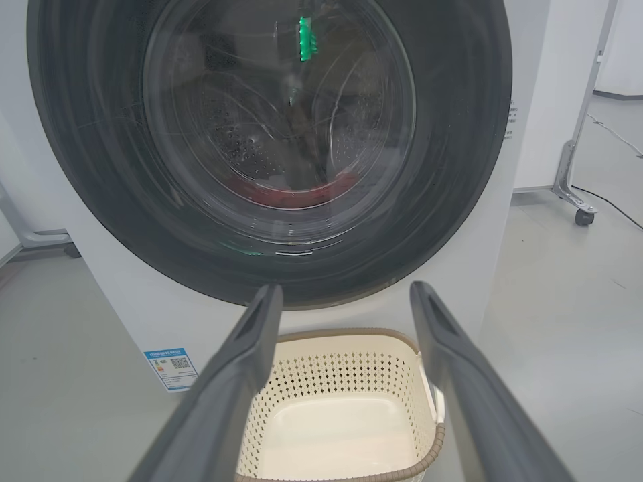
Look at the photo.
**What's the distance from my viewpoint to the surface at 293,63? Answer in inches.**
15.0 inches

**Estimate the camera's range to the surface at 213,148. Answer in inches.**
16.7 inches

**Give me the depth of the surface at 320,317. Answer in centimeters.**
51.8 centimeters

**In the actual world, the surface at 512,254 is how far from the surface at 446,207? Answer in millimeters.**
694 millimeters

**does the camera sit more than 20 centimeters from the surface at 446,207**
yes

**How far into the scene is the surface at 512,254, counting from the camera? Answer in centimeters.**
93.5 centimeters

